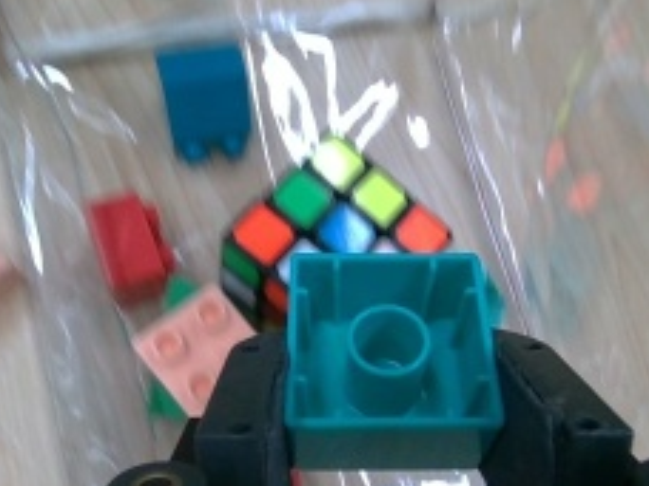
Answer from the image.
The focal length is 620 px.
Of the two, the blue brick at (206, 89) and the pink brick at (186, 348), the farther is the blue brick.
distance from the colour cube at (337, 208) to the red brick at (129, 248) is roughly three inches
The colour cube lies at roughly eight inches from the camera.
